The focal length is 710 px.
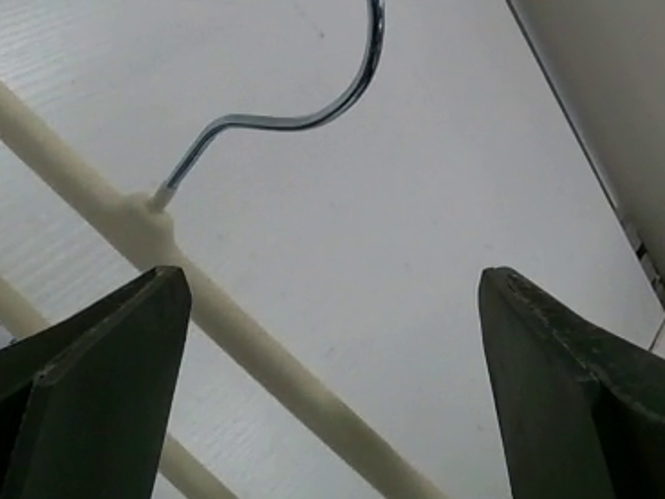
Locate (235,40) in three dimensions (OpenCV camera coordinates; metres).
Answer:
(-0.045, -0.098, 0.328)

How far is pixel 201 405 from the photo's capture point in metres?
0.287

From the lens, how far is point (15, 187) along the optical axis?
0.839ft

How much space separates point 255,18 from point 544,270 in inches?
9.48

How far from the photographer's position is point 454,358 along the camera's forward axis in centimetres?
38.3

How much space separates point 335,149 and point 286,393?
20.7 centimetres

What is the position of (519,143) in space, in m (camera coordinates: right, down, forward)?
(0.122, -0.069, 0.455)

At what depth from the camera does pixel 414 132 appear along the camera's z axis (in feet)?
1.292

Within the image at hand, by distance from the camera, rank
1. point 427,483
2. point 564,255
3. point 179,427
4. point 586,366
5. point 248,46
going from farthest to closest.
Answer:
1. point 564,255
2. point 248,46
3. point 179,427
4. point 427,483
5. point 586,366

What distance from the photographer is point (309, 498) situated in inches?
12.29

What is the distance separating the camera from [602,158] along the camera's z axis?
1.812 feet

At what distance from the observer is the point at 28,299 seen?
0.828 feet

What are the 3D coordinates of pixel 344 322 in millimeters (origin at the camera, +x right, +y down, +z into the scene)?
(6, 34, 339)

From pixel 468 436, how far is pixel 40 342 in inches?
12.31

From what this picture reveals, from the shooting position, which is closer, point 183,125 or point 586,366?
point 586,366

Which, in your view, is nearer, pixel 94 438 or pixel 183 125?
pixel 94 438

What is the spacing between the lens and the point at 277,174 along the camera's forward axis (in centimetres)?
33.0

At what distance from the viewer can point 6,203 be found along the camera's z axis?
0.831 ft

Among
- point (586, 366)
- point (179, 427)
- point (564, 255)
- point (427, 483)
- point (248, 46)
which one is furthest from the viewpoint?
point (564, 255)

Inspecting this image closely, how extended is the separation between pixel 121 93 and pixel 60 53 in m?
0.027

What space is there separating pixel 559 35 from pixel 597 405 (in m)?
0.498

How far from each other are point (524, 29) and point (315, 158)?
24.1cm

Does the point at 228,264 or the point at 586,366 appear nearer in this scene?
the point at 586,366
